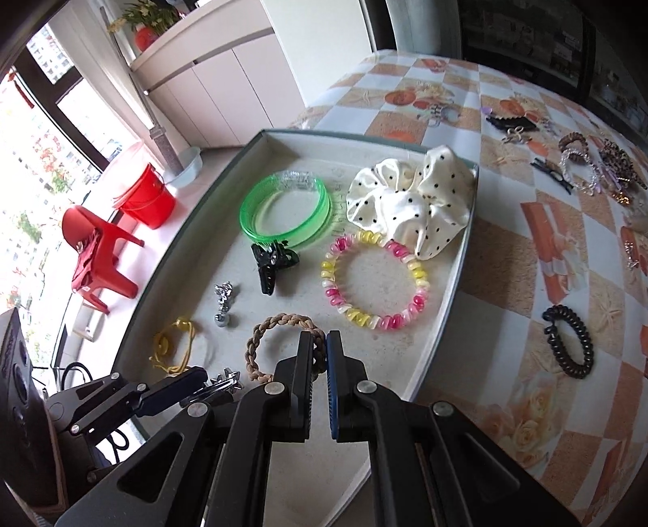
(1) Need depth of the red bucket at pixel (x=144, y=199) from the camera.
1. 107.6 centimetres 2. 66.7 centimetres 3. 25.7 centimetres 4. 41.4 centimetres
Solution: 1
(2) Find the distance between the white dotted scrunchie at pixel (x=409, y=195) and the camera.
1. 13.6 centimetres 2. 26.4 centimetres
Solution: 1
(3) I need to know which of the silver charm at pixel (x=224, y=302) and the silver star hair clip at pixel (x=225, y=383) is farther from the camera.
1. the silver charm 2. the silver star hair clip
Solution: 1
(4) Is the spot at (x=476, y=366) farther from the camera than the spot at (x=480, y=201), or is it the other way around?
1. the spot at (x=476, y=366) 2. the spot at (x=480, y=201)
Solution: 2
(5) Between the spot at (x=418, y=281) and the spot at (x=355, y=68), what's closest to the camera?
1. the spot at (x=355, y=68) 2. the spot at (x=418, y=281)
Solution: 2
